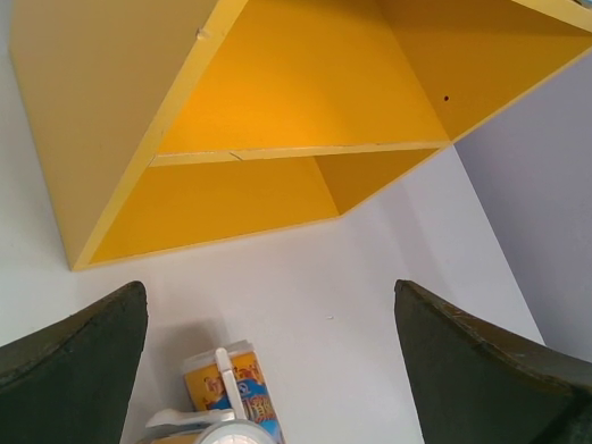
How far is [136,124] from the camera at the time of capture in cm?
22.1

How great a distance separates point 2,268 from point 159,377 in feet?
0.518

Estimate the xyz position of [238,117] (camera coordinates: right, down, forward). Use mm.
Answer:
(-38, -69, 293)

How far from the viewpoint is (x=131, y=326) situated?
0.130 m

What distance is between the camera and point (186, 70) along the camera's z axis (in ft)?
0.609

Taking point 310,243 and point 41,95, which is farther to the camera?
point 310,243

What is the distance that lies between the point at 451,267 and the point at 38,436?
68.4cm

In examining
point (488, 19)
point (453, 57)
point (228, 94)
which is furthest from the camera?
point (453, 57)

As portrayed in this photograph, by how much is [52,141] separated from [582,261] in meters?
0.811

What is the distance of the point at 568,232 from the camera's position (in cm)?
77.9

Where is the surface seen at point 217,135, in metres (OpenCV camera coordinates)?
(-0.049, -0.054, 0.276)

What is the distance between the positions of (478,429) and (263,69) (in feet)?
0.957

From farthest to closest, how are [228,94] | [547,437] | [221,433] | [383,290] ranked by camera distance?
1. [383,290]
2. [228,94]
3. [221,433]
4. [547,437]

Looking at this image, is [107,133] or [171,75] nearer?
[171,75]

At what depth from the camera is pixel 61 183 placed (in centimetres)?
33.6

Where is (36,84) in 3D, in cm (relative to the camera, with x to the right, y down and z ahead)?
(-20.8, -11.1, 34.7)

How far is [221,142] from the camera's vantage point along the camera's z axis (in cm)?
27.5

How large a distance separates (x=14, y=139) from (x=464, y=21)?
0.430 m

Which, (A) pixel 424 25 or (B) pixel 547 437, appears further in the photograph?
(A) pixel 424 25

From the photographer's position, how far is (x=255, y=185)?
1.723 feet

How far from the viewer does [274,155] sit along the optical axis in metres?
0.310

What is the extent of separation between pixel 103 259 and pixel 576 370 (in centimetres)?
37.9

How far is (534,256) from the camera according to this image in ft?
2.702
